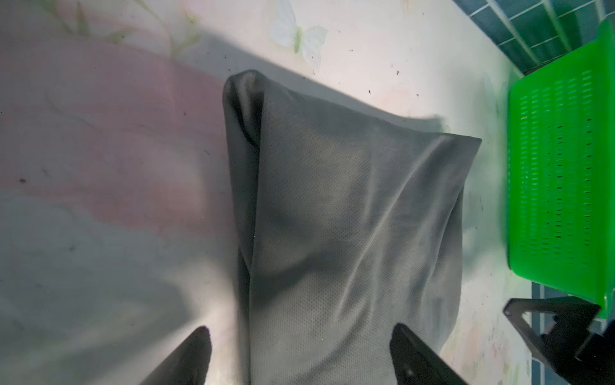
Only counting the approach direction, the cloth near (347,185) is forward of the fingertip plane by 5.7cm.
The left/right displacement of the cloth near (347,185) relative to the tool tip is 2.9cm right.
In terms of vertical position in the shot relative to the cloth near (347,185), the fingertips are further down.
